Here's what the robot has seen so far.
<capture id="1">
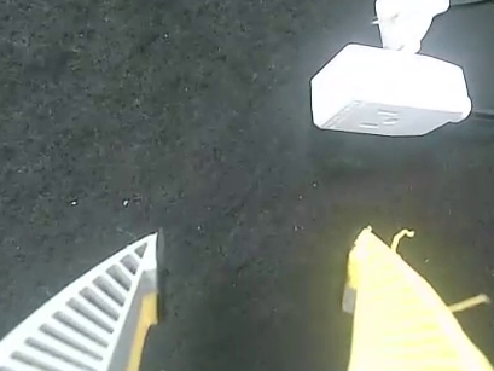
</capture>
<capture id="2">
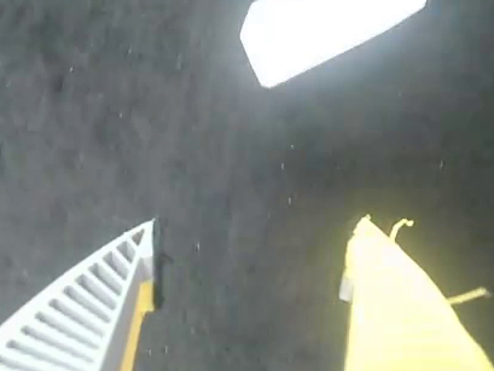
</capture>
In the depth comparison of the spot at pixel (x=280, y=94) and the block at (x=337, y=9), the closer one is the block at (x=337, y=9).
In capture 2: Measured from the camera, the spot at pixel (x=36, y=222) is 18.6 cm away.
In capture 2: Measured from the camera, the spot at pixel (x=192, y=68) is 18.0 cm away.
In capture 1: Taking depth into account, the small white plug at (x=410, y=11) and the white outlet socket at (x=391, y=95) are 5.0 cm apart.
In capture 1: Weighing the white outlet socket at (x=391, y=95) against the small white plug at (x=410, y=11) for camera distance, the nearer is the white outlet socket.
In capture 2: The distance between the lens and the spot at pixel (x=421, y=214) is 18.6 cm.
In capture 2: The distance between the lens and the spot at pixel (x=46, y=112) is 18.1 cm.
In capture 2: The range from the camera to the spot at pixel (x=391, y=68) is 18.1 cm.
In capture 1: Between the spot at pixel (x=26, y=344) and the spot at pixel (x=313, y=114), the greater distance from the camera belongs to the spot at pixel (x=313, y=114).
